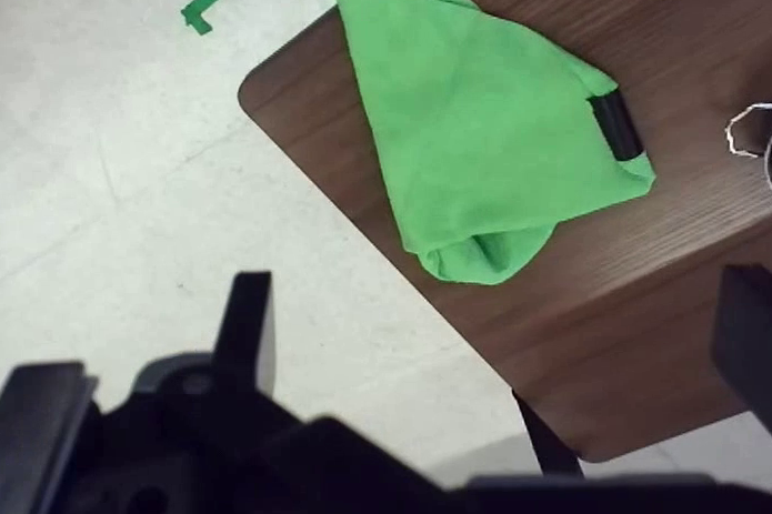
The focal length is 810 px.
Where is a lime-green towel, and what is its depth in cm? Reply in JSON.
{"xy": [484, 130], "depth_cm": 53.6}
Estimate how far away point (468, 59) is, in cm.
51.2
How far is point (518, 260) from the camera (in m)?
0.576
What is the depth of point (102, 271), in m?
1.742
